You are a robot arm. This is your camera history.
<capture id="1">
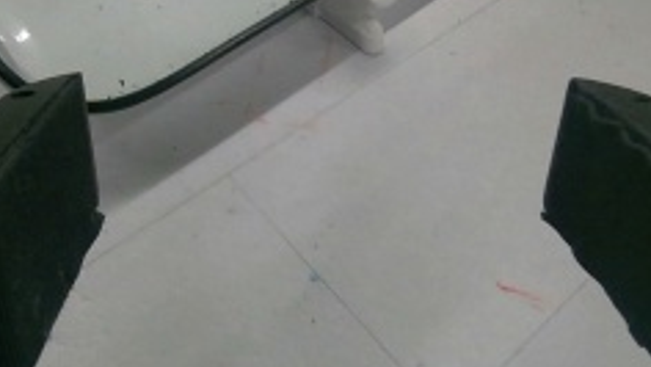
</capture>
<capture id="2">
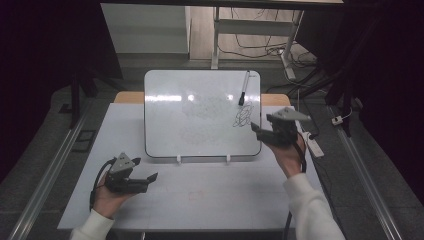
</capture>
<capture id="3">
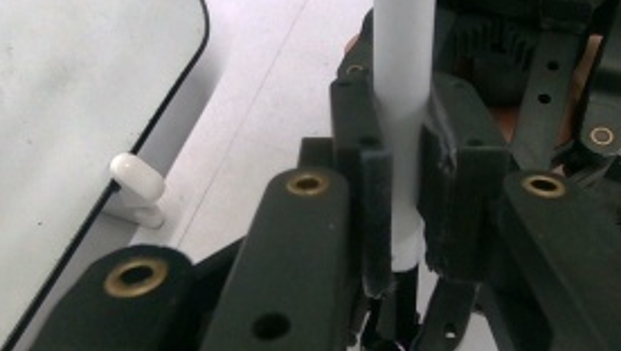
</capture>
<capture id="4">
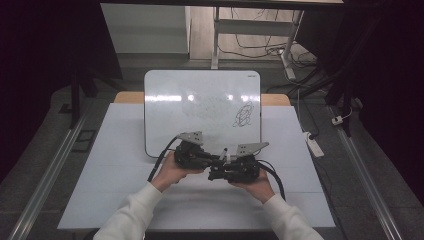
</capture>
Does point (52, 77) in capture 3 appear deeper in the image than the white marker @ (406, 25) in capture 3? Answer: Yes
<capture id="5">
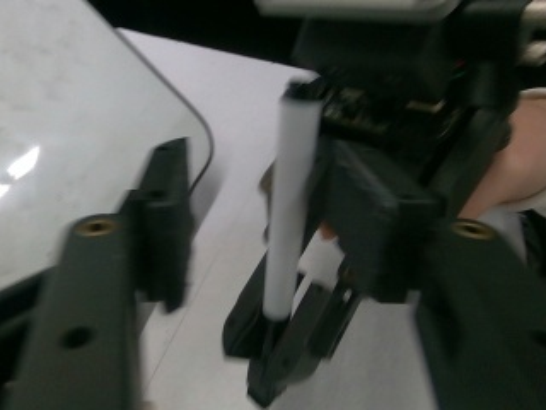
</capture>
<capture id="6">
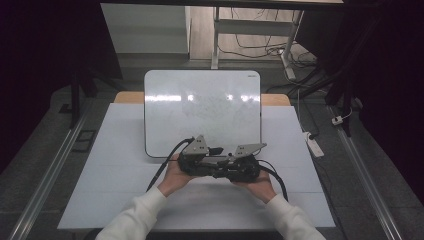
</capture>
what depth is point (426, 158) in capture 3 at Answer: 9.1 cm
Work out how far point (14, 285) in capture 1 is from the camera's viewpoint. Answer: 7.4 cm
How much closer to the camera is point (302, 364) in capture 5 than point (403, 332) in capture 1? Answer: 3.5 cm
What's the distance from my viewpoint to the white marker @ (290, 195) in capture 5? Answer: 10.3 cm
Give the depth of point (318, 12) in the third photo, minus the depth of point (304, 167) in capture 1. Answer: 15.7 cm
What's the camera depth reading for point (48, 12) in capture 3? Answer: 19.1 cm
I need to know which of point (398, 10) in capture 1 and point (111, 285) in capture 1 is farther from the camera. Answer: Point (398, 10) in capture 1
